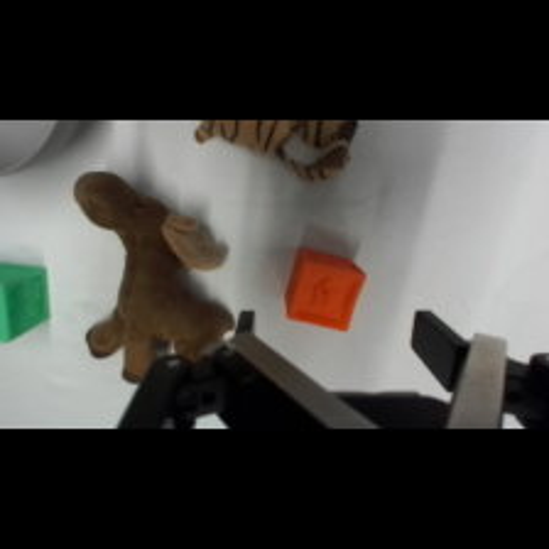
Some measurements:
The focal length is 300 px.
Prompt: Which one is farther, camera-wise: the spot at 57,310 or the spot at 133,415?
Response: the spot at 57,310

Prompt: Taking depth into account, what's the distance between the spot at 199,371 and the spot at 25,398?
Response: 34.8 centimetres

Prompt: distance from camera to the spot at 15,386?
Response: 32.2 centimetres

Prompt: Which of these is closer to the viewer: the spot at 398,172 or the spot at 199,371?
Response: the spot at 199,371

